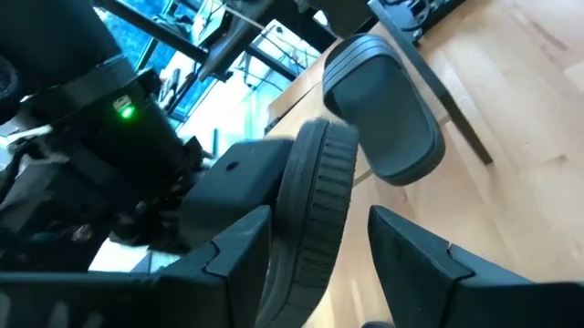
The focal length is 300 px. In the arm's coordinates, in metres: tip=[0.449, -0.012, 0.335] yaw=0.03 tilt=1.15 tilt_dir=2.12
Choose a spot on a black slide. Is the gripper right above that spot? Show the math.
Black slide: pixel (314, 219)
Spot straight below the gripper: (321, 218)
Error right in the picture ≈ -0.001 m
Error up in the picture ≈ 0.000 m
Picture right, in the arm's axes = (cos(yaw), sin(yaw)) = (cos(0.03), sin(0.03)) = (1.000, 0.030)
Picture up, in the arm's axes = (-sin(yaw), cos(yaw)) = (-0.030, 1.000)
Move = error right × picture right + error up × picture up = -0.001 × (1.000, 0.030) + 0.000 × (-0.030, 1.000) = (-0.001, 0.000) m
Target = tip + move = (0.449, -0.012) + (-0.001, 0.000) = (0.448, -0.012) m
Length of the move = √((-0.001)² + 0.000²) = 0.001 m
Lined up (within 0.02 m)? 0.001 < 0.02, so yes
